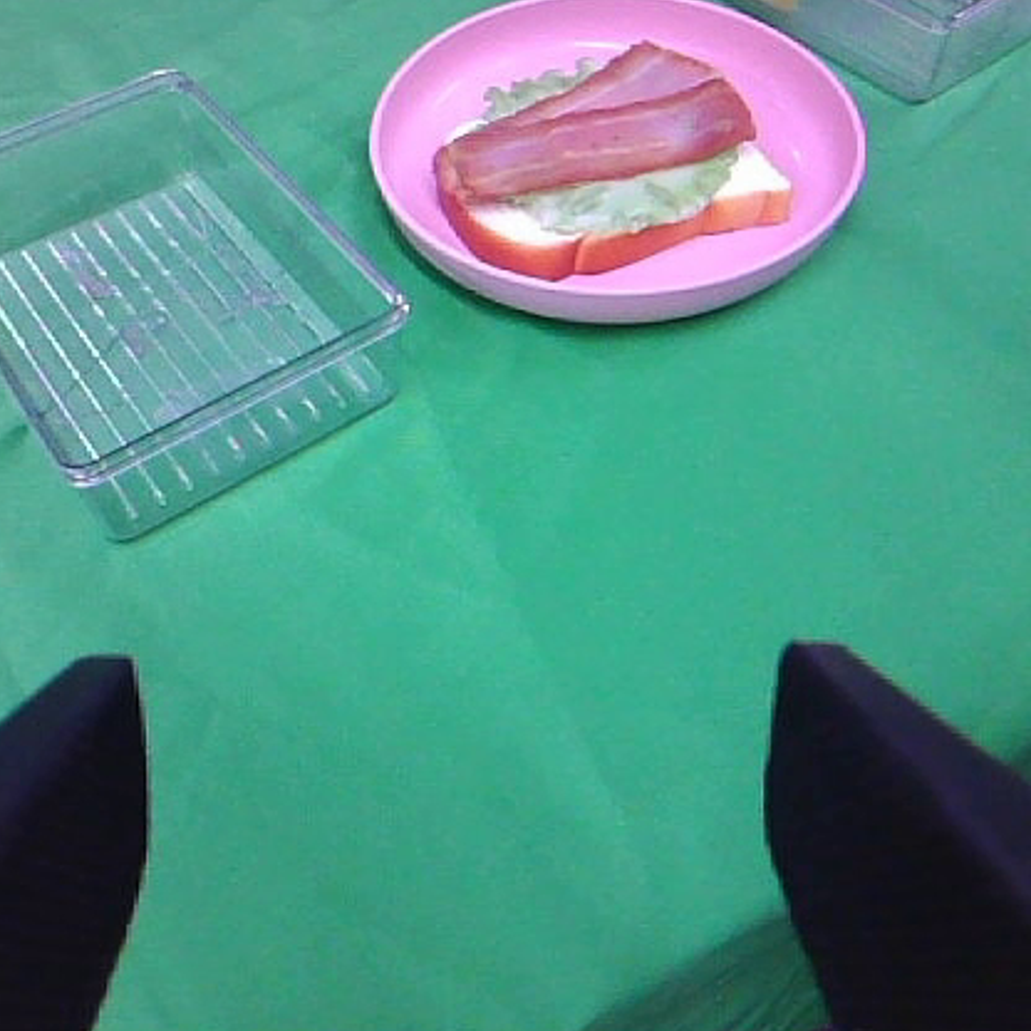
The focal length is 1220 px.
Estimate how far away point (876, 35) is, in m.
0.58
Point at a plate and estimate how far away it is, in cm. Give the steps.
Position in the image: (806, 115)
Opposite edges: (370, 157), (863, 157)
Apparent size = 863 − 370 = 493 px
Real size ≈ 20.7 cm
Distance from the camera = focal length × real size / apparent size = 1220 × 20.7 / 493 = 51.2 cm
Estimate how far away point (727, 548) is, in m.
0.42
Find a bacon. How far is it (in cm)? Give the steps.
Position in the image: (695, 122)
Opposite edges: (441, 178), (748, 108)
Apparent size = √((748 − 441)² + (178 − 108)²) = 315 px
Real size ≈ 13.6 cm
Distance from the camera = focal length × real size / apparent size = 1220 × 13.6 / 315 = 52.7 cm
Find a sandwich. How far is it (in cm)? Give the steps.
Position in the image: (591, 169)
Opposite edges: (441, 208), (751, 120)
Apparent size = √((751 − 441)² + (208 − 120)²) = 322 px
Real size ≈ 13.8 cm
Distance from the camera = focal length × real size / apparent size = 1220 × 13.8 / 322 = 52.3 cm
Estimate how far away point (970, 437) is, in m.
0.45
